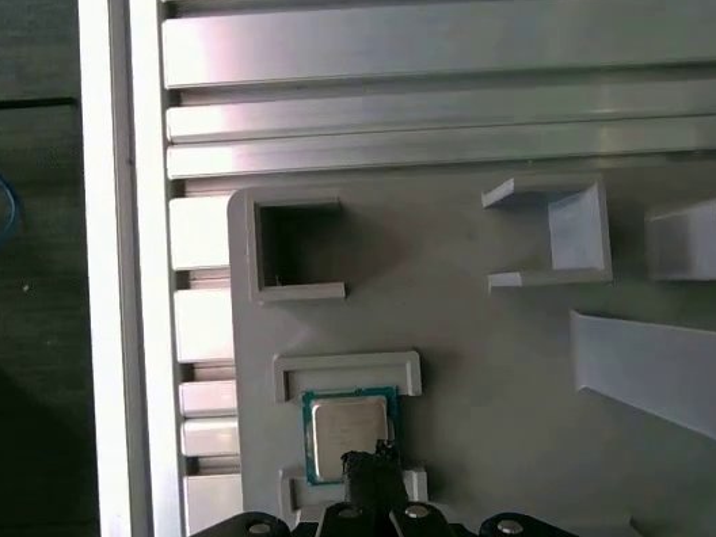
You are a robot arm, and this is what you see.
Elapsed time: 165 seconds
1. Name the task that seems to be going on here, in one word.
Assembly
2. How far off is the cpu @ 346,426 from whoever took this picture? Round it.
Its depth is about 21 centimeters.
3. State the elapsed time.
165 seconds
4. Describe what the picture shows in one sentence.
A black gripper reaches toward a computer processor resting between two raised brackets on a grey fixture plate.
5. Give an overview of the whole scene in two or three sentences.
A grey plate with several raised holders sits on a slotted silver metal surface, seen from above. A processor with a green edge and a metal lid rests between two of the holders, with a black gripper at the bottom of the view. Beyond the metal frame on the left is a dark area with part of a blue cable visible.
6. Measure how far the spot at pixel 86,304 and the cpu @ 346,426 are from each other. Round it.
Roughly 101 centimeters in a straight line.
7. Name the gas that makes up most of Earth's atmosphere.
Nitrogen
